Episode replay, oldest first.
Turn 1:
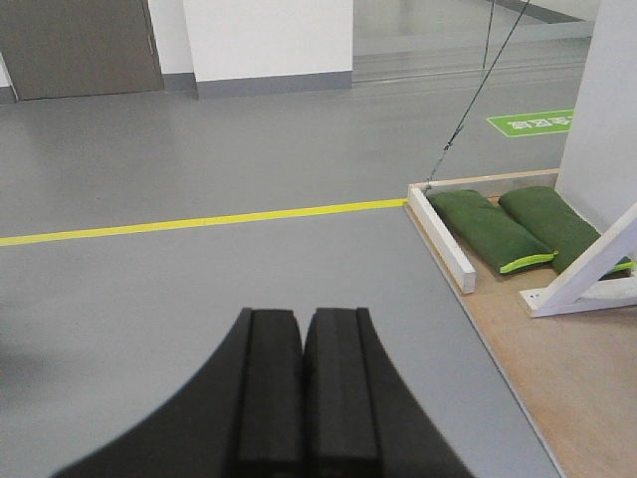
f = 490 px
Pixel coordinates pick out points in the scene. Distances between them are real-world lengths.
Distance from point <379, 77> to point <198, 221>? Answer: 1.87 m
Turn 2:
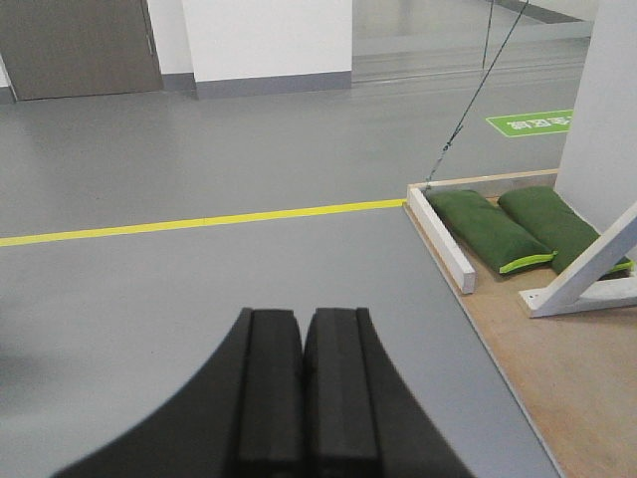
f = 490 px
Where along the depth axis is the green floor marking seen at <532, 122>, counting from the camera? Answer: 2.46 m
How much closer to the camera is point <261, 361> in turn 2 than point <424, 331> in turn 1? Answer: 1.20 m
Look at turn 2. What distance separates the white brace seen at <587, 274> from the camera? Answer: 1.25 m
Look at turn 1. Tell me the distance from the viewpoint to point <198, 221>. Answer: 1.83 m
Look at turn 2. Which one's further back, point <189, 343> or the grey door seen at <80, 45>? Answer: the grey door seen at <80, 45>
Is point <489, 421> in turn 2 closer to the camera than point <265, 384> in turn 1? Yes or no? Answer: no
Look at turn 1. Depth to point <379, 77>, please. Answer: 3.20 m
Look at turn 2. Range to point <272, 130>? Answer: 2.52 m
